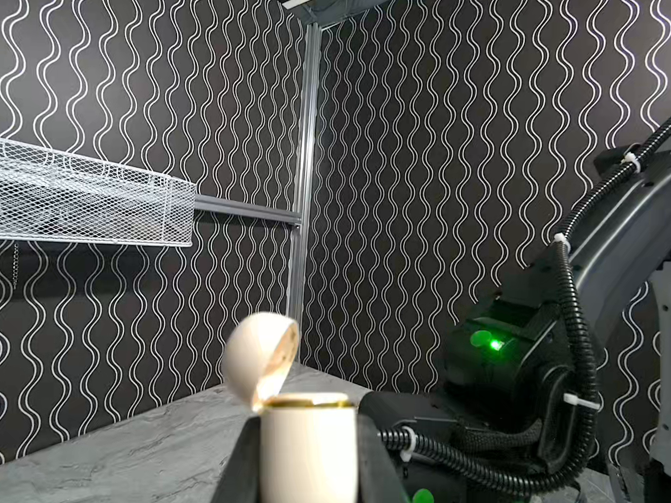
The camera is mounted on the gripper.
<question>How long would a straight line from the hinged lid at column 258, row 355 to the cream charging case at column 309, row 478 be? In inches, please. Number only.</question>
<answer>1.2</answer>
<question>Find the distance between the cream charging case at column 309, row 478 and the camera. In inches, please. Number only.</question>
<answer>2.5</answer>
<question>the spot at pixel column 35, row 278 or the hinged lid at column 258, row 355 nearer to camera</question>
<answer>hinged lid at column 258, row 355</answer>
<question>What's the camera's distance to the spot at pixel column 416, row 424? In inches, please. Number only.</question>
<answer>7.6</answer>
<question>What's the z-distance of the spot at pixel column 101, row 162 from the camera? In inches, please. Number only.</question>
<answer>19.8</answer>
